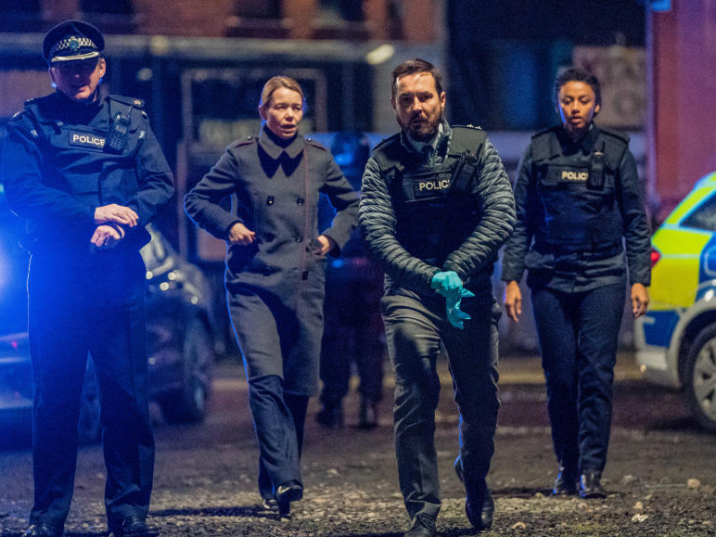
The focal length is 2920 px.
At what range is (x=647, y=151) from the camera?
23928 millimetres

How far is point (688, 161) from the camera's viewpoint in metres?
23.3

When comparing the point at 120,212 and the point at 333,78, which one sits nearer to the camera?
the point at 120,212

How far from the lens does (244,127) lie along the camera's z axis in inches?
1869

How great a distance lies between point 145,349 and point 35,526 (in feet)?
2.97

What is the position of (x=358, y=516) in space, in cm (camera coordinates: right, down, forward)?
(0, 109, 1288)

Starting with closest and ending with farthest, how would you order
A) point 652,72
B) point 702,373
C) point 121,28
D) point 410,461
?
point 410,461, point 702,373, point 652,72, point 121,28

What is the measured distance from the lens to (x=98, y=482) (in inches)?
622

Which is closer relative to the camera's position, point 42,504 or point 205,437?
point 42,504

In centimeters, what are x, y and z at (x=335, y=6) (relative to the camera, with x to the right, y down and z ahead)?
(-38, -442, 4918)

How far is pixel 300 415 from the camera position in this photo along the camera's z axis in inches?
545

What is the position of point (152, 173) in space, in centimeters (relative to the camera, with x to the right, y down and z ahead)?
(-85, -39, 1203)

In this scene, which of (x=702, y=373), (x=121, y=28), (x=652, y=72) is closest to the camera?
(x=702, y=373)

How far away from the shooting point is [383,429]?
64.2 ft

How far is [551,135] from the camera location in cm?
1407

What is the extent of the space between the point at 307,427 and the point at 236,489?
5172 millimetres

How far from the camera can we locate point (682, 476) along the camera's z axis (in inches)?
584

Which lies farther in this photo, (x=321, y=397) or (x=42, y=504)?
(x=321, y=397)

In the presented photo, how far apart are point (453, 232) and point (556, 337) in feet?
7.84

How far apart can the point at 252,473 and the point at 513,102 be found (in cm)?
3477

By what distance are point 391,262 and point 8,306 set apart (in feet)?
21.2

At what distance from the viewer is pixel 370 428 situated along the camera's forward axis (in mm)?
19657

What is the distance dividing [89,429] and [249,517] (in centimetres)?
584
